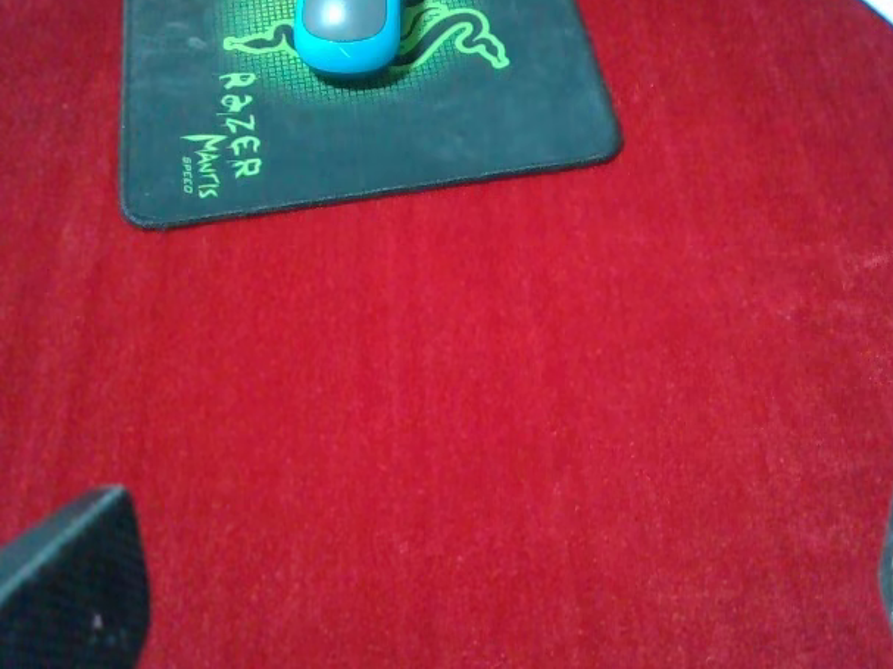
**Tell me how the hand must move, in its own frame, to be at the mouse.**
Left 67 millimetres / up 46 millimetres / forward 374 millimetres

